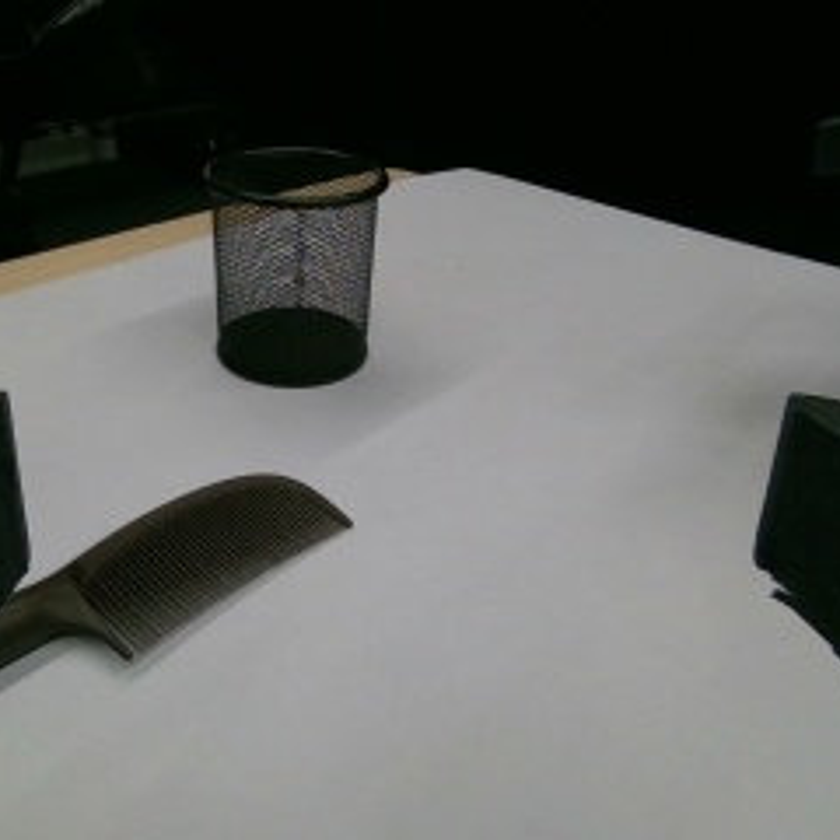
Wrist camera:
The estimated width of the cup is 3 inches.
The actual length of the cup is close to 5 inches.
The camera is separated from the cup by 14 inches.
